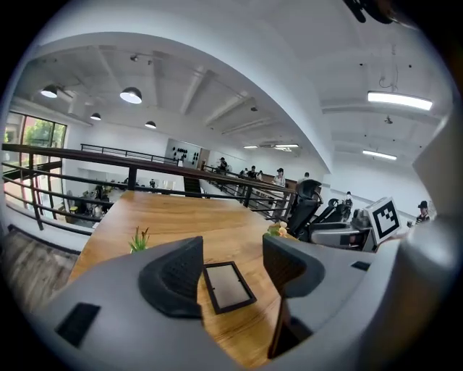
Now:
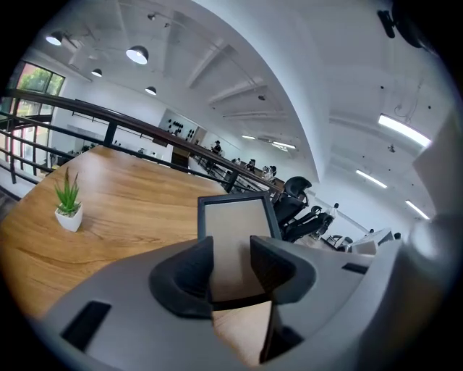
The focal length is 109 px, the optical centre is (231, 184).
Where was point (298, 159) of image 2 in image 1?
[304, 156]
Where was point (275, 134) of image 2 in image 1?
[276, 138]
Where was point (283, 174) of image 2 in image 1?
[293, 174]
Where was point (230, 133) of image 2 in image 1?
[232, 147]
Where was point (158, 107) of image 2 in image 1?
[160, 139]
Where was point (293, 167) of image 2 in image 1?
[300, 164]
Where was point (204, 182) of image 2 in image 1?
[224, 203]
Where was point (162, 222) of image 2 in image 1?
[209, 246]
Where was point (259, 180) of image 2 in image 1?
[272, 188]
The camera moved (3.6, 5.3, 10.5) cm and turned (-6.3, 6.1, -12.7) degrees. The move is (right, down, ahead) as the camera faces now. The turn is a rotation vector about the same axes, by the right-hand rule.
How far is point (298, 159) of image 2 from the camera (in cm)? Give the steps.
Match in image 1: (304, 156)
Lens distortion: too large to triangulate
Estimated depth ~ 454.4 cm
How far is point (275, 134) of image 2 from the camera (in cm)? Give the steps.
Match in image 1: (276, 138)
Lens distortion: too large to triangulate
Estimated depth ~ 460.8 cm
